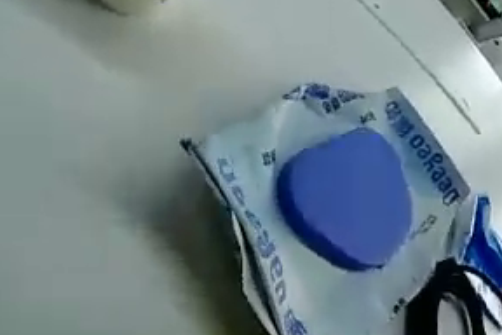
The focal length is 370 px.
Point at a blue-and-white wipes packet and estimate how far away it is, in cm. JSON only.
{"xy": [307, 302], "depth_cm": 14.4}
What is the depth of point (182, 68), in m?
0.166
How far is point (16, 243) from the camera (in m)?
0.092
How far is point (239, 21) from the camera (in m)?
0.211
